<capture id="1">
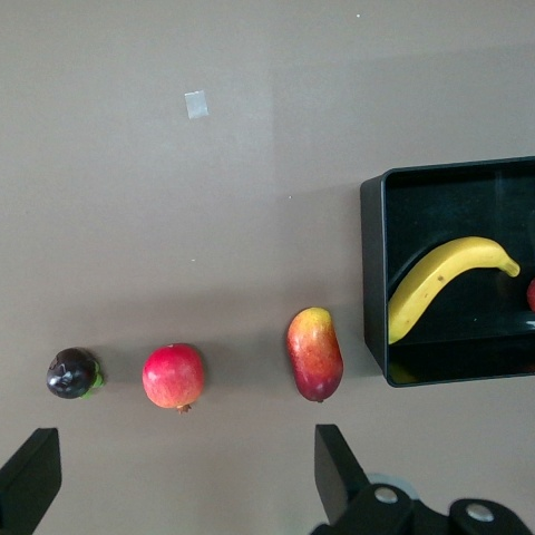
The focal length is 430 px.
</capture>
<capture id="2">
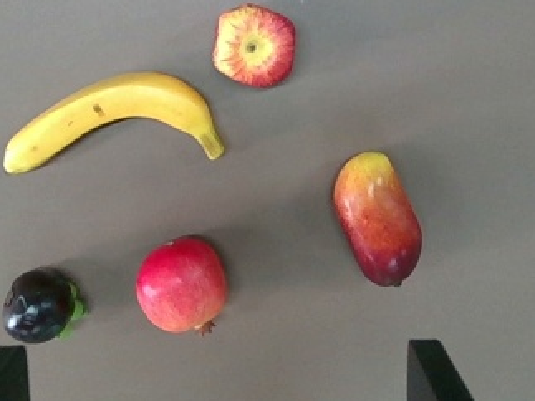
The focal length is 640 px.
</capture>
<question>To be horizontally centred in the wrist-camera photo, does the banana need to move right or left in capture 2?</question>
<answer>Right.</answer>
